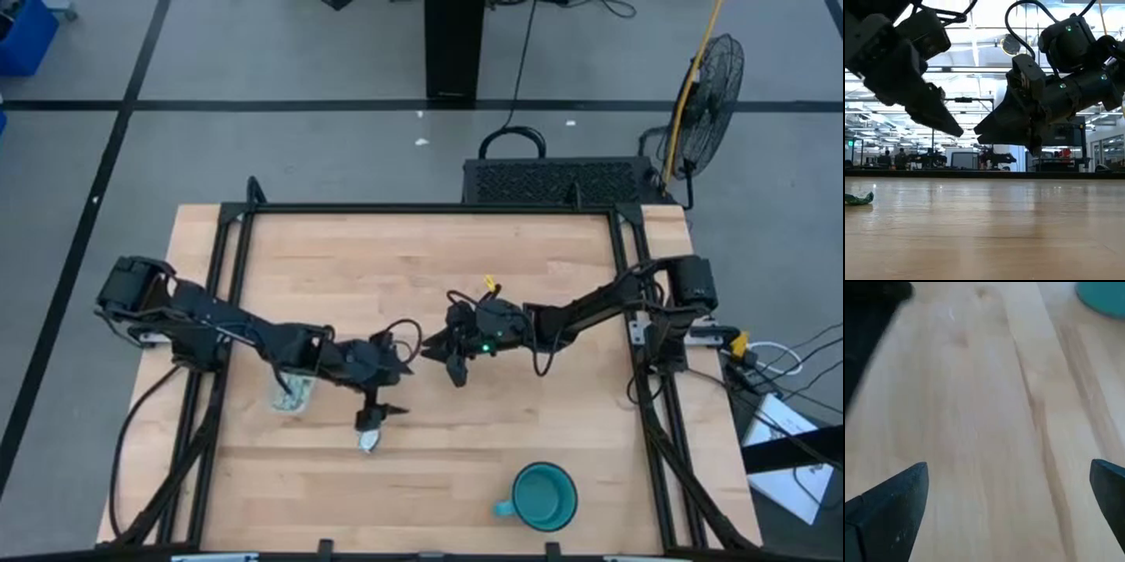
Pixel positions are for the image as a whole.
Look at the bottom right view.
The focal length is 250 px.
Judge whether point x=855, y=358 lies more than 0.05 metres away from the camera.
Yes.
